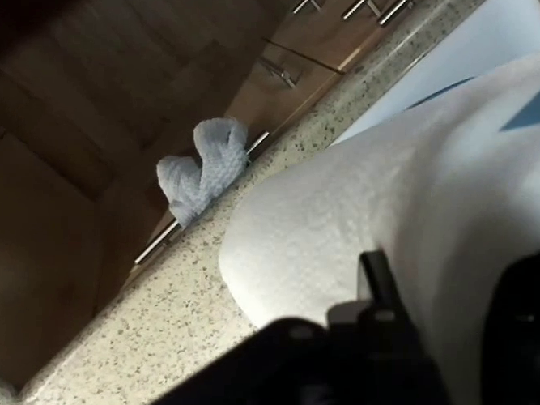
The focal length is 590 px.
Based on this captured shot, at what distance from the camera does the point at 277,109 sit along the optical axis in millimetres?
779

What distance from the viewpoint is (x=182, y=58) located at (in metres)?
1.327

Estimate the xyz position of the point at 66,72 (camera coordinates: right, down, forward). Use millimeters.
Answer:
(-424, -271, 1292)

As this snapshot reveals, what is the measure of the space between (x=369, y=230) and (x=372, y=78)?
1.325 ft

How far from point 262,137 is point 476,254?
1.641 ft

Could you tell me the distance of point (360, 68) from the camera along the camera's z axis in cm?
55.6

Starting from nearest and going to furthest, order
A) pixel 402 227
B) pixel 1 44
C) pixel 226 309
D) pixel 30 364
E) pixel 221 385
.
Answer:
1. pixel 221 385
2. pixel 402 227
3. pixel 226 309
4. pixel 30 364
5. pixel 1 44

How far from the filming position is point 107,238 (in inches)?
40.86

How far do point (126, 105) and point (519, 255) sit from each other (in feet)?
4.154

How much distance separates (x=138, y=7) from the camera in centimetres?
128.0

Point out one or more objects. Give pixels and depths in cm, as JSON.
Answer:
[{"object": "counter", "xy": [164, 341], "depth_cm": 60.2}, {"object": "white board", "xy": [470, 50], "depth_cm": 55.4}]

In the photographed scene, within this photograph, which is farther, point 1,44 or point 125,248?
point 1,44

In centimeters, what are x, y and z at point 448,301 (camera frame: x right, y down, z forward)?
(4.4, 2.4, 14.1)

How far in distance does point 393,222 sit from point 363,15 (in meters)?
0.626

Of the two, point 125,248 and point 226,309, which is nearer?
point 226,309

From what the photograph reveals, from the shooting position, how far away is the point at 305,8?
1.080 m

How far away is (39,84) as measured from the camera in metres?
1.287

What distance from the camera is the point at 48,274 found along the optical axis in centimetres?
89.8
